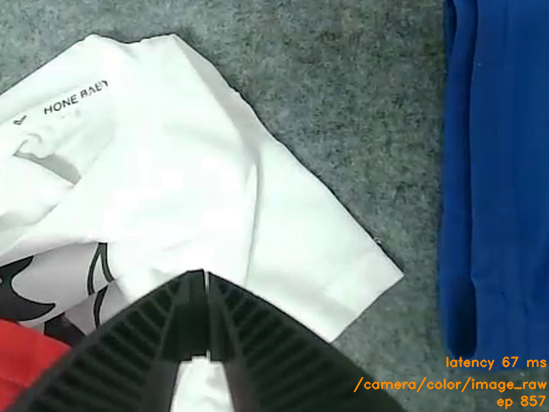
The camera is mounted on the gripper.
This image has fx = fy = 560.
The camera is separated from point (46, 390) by 90 mm.
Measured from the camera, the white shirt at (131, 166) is 218 mm away.
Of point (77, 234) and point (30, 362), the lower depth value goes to point (30, 362).
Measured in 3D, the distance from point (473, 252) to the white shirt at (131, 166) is 136 mm.
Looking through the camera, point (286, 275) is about 228 mm away.
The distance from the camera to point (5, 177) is 222 mm.
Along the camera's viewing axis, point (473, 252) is 219 mm out.
